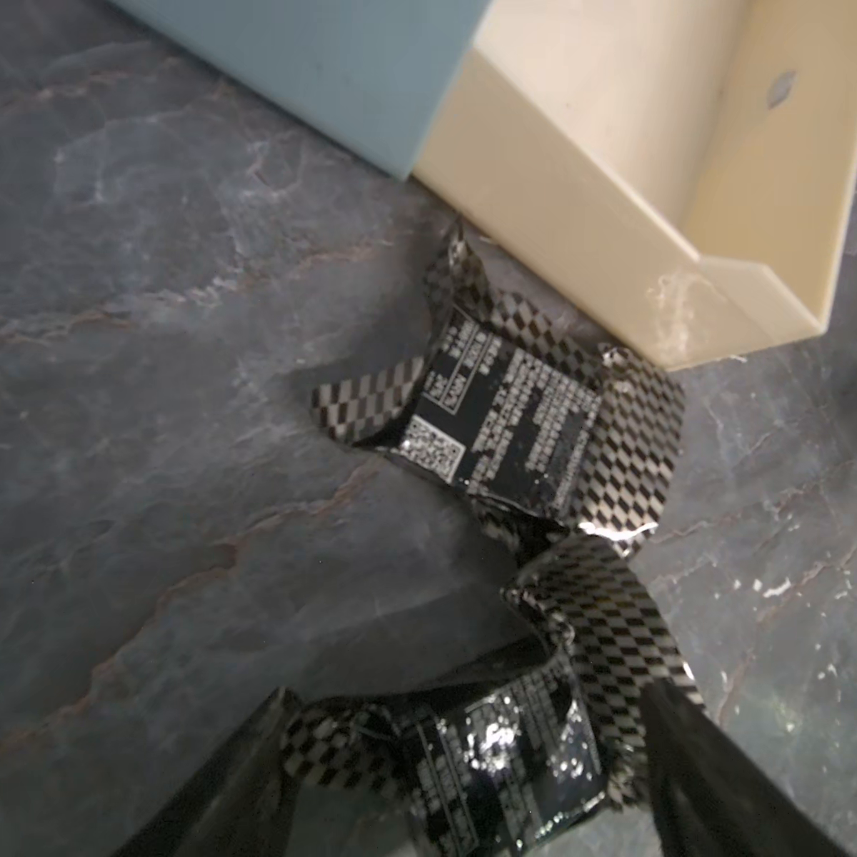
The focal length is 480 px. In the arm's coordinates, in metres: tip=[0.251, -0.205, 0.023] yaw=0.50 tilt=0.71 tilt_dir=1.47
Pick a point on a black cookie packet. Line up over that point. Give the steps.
Black cookie packet: pixel (496, 757)
Spot straight below the gripper: (473, 704)
Offset right in the image ≈ 0.003 m
Offset up in the image ≈ -0.007 m
Image right, in the arm's axes = (cos(yaw), sin(yaw)) = (cos(0.50), sin(0.50)) = (0.878, 0.479)
Image up, in the arm's axes = (-sin(yaw), cos(yaw)) = (-0.479, 0.878)
Move = offset right × image right + offset up × image up = 0.003 × (0.878, 0.479) + (-0.007) × (-0.479, 0.878) = (0.006, -0.005) m
Target = tip + move = (0.251, -0.205) + (0.006, -0.005) = (0.257, -0.210) m
Distance to move = √(0.006² + (-0.005)²) = 0.008 m
Lined up before moving (within 0.02 m)? 0.008 < 0.02, so yes
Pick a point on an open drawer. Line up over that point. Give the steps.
Open drawer: pixel (548, 216)
Spot straight below the gripper: (473, 704)
Offset right in the image ≈ 0.015 m
Offset up in the image ≈ 0.093 m
Image right, in the arm's axes = (cos(yaw), sin(yaw)) = (cos(0.50), sin(0.50)) = (0.878, 0.479)
Image up, in the arm's axes = (-sin(yaw), cos(yaw)) = (-0.479, 0.878)
Move = offset right × image right + offset up × image up = 0.015 × (0.878, 0.479) + 0.093 × (-0.479, 0.878) = (-0.031, 0.089) m
Target = tip + move = (0.251, -0.205) + (-0.031, 0.089) = (0.220, -0.116) m
Distance to move = √((-0.031)² + 0.089²) = 0.094 m
Lined up before moving (within 0.02 m)? 0.094 ≥ 0.02, so no
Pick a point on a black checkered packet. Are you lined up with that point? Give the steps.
Black checkered packet: pixel (503, 430)
Spot straight below the gripper: (473, 704)
Offset right in the image ≈ 0.008 m
Offset up in the image ≈ 0.052 m
Image right, in the arm's axes = (cos(yaw), sin(yaw)) = (cos(0.50), sin(0.50)) = (0.878, 0.479)
Image up, in the arm's axes = (-sin(yaw), cos(yaw)) = (-0.479, 0.878)
Move = offset right × image right + offset up × image up = 0.008 × (0.878, 0.479) + 0.052 × (-0.479, 0.878) = (-0.018, 0.049) m
Target = tip + move = (0.251, -0.205) + (-0.018, 0.049) = (0.233, -0.156) m
Distance to move = √((-0.018)² + 0.049²) = 0.052 m
Lined up (within 0.02 m)? 0.052 ≥ 0.02, so no
